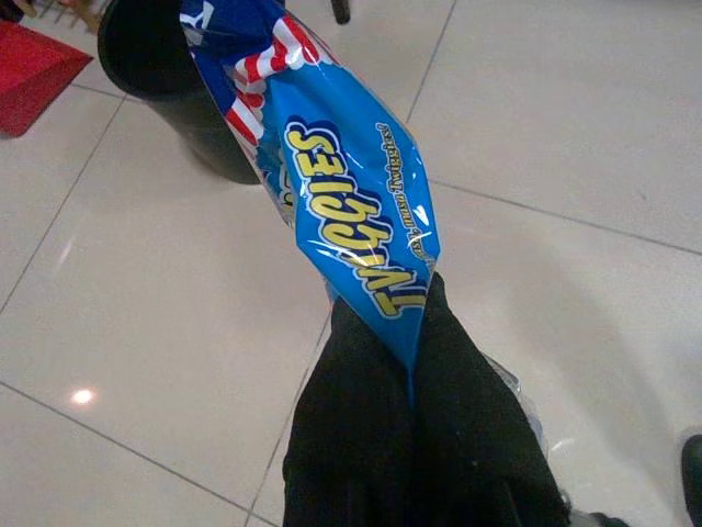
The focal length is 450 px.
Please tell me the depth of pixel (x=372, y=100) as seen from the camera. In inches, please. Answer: 3.7
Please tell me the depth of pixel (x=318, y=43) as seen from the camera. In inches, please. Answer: 3.7
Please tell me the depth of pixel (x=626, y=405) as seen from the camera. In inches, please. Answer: 21.9
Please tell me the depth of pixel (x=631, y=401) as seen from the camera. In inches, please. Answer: 21.9
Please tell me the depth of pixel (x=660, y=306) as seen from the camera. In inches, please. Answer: 22.7
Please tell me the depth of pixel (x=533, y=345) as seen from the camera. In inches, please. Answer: 23.3
